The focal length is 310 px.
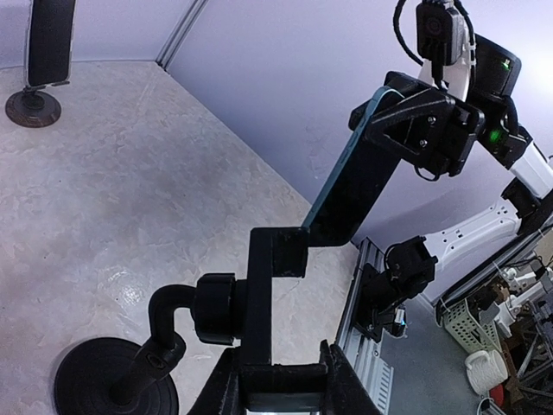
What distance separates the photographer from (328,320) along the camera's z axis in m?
0.45

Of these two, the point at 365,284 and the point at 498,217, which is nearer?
the point at 498,217

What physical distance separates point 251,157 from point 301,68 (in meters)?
0.24

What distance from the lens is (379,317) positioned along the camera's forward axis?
0.52 meters

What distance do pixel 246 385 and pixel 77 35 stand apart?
672mm

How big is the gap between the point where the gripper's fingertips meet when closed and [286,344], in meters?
0.30

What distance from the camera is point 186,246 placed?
0.38 metres

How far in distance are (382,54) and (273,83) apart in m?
0.26

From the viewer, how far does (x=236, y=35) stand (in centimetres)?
67.6

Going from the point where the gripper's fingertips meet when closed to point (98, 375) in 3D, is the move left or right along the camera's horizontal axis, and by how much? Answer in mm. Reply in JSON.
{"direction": "left", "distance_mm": 150}

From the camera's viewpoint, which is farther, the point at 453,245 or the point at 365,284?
the point at 365,284

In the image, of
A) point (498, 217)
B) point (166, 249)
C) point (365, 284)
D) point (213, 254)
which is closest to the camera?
point (166, 249)

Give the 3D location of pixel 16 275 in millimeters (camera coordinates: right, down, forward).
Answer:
(-246, 63, 209)

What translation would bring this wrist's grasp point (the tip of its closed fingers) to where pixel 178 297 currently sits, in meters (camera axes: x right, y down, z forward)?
(-0.039, -0.017, 0.014)

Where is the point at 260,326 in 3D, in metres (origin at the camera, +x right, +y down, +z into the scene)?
(-0.005, 0.035, 0.086)

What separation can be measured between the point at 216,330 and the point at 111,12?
673 millimetres

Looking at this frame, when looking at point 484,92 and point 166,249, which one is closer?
point 484,92

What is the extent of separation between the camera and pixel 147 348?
128 mm

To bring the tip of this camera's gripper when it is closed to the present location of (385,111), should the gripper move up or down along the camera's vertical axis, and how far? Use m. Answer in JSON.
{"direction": "up", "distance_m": 0.120}

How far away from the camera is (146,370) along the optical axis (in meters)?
0.14

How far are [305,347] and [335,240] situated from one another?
7.91 inches

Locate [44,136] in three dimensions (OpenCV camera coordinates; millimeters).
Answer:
(-322, -100, 328)

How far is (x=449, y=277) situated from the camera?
2.297ft

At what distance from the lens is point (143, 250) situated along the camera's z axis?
33.3 centimetres

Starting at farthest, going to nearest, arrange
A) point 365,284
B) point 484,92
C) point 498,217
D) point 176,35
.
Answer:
point 176,35 → point 365,284 → point 498,217 → point 484,92

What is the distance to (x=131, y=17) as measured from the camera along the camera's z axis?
0.54m

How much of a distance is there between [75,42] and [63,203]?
0.40m
